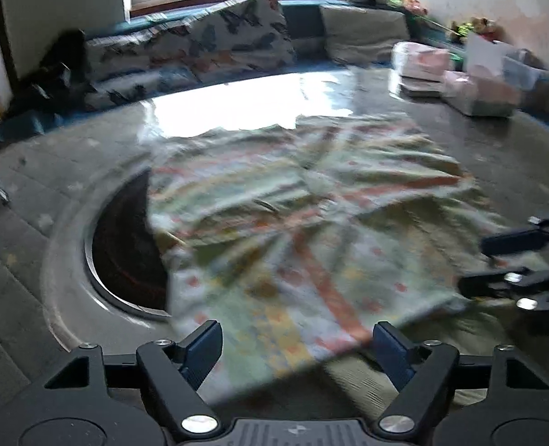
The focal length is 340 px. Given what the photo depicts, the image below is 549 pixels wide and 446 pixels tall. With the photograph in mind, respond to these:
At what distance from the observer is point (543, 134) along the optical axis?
1.456 feet

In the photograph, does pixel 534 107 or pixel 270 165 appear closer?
pixel 270 165

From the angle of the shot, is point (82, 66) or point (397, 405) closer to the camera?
point (397, 405)

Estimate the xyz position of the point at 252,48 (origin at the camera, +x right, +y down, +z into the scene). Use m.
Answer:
(-0.138, -0.979, 1.722)

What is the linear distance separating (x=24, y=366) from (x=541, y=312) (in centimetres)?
32.5

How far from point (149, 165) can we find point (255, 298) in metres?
0.242

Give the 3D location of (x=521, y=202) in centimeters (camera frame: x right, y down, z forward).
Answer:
(26.8, -2.7, 29.7)

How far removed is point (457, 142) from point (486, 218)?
6.97 inches

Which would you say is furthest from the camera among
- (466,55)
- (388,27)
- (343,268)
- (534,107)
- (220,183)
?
(388,27)

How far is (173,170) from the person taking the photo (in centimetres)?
35.6

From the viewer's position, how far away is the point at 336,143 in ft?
1.241

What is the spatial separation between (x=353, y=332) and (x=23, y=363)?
0.237m

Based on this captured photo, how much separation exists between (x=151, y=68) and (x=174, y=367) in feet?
6.068

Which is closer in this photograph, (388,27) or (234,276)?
(234,276)

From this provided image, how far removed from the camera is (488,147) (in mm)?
390

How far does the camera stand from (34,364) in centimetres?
18.4

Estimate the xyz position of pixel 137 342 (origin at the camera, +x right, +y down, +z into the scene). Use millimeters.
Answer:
(-94, 79, 204)

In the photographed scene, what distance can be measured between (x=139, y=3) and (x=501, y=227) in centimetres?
266.8

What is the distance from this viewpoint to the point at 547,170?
1.149 feet

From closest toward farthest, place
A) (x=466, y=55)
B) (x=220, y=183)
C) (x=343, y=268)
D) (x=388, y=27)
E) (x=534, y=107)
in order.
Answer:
(x=343, y=268)
(x=220, y=183)
(x=466, y=55)
(x=534, y=107)
(x=388, y=27)

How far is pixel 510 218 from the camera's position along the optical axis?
277 millimetres

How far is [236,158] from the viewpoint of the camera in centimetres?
37.3

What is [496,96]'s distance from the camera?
0.445 meters
